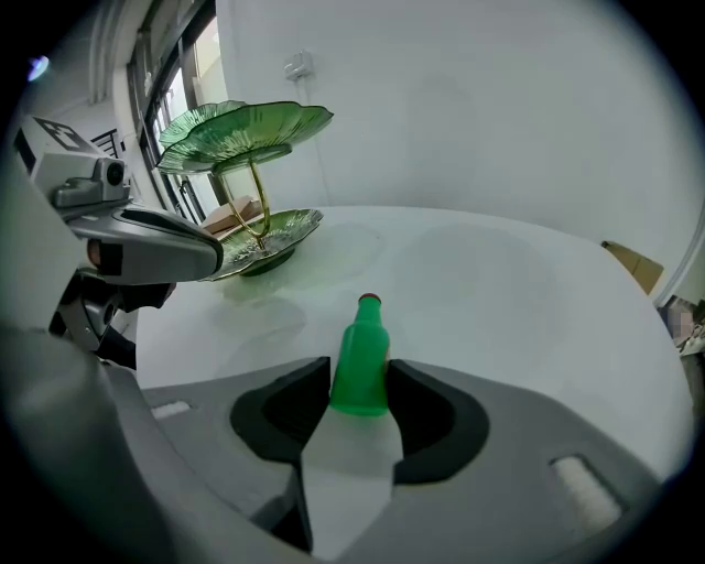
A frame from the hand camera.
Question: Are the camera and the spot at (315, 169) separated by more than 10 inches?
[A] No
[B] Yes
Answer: B

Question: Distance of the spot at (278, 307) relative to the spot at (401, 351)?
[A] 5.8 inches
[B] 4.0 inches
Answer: A

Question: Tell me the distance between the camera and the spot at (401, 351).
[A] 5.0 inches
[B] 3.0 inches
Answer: A

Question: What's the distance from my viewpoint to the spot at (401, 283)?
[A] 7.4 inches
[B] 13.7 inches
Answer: A

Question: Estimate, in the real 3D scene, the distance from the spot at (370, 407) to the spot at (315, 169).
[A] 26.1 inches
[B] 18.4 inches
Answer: A

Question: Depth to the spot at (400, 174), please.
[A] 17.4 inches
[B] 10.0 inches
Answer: A

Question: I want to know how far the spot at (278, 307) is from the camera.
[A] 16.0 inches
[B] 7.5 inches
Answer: B

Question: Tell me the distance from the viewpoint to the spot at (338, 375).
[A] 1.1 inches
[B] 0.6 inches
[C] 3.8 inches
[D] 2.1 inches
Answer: C

